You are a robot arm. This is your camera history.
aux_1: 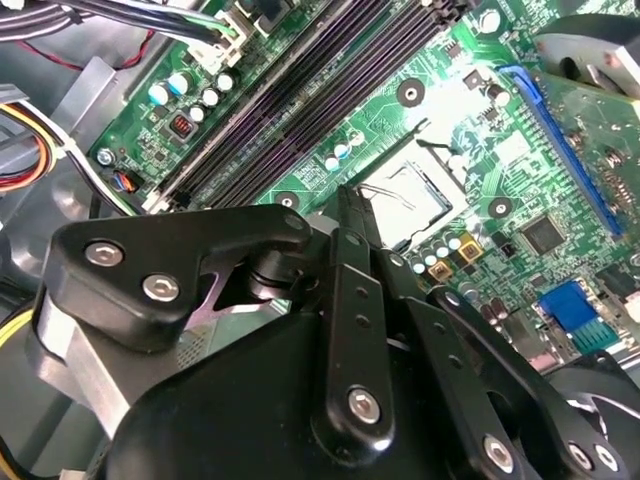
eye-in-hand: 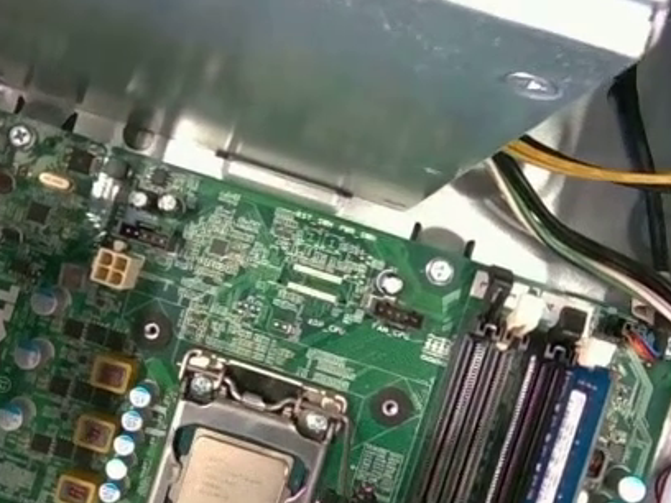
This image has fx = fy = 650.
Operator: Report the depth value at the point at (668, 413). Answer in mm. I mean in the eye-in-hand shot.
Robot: ~208 millimetres.
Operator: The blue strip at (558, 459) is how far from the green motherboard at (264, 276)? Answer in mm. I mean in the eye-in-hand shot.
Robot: ~98 millimetres.
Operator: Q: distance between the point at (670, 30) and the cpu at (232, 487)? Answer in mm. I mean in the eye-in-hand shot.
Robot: ~198 millimetres.
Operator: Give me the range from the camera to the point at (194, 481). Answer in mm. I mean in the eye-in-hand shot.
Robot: ~189 millimetres.
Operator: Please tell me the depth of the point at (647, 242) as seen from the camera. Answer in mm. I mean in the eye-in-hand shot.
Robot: ~210 millimetres.
